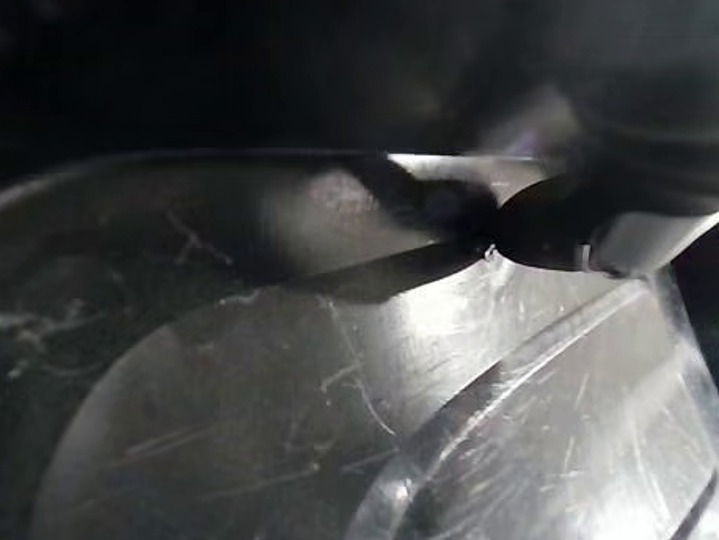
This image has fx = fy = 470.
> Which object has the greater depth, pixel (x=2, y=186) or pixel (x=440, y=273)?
pixel (x=440, y=273)
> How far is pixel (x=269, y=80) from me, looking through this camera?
0.09 m
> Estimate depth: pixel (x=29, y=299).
0.08 m
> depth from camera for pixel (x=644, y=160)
0.08 m
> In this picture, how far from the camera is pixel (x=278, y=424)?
0.10 m
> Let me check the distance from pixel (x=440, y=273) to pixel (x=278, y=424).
0.05 m
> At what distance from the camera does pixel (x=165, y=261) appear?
0.09 m
